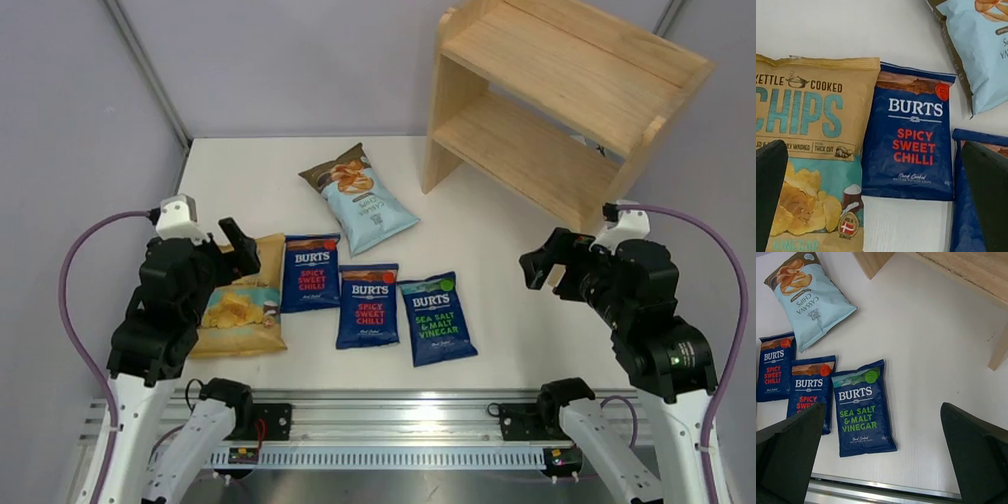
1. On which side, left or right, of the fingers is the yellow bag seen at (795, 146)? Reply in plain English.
Left, as far as I can tell.
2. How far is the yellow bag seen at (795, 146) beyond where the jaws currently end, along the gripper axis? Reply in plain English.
Approximately 10.2 cm.
